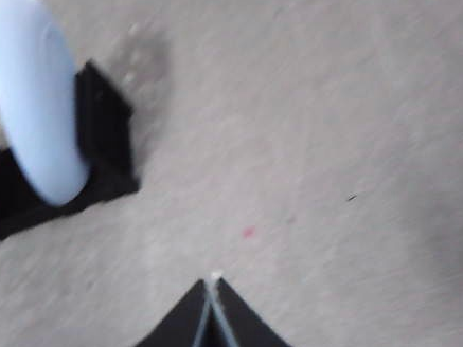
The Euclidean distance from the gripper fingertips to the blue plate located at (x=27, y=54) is 11.5 inches.
